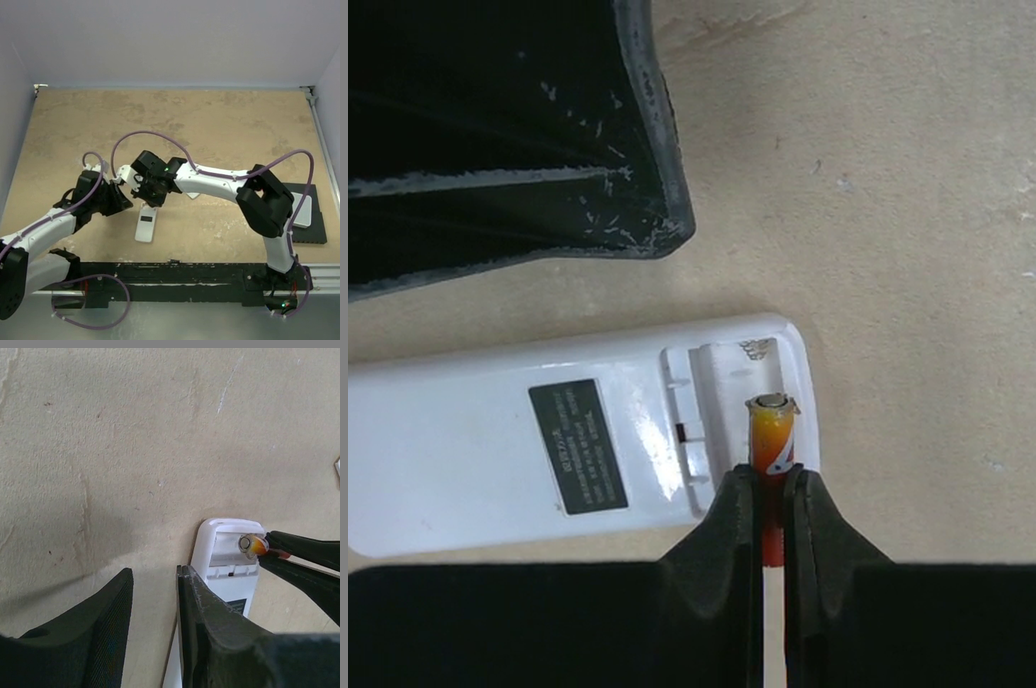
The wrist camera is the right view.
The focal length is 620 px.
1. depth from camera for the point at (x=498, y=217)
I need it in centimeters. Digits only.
10
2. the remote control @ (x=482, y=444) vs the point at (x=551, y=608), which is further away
remote control @ (x=482, y=444)
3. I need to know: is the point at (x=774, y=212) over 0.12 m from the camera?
Yes.
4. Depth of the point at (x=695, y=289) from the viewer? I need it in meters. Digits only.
0.17
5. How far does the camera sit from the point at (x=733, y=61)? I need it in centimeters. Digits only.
15
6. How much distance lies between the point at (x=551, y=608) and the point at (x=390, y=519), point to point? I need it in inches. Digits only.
7
